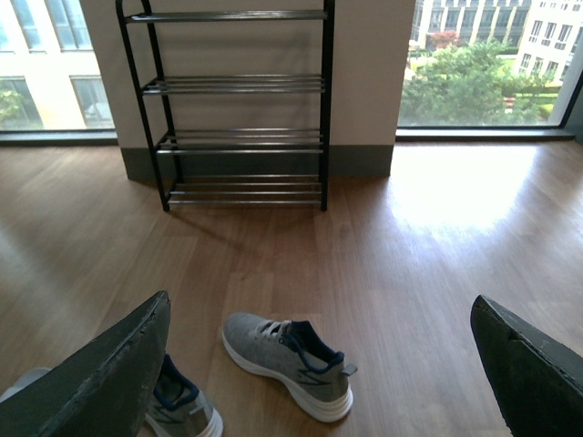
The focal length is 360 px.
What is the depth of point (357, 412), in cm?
58.9
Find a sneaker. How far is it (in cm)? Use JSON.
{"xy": [286, 350], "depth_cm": 55.0}
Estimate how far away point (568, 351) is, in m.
0.07
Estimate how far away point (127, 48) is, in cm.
86.2
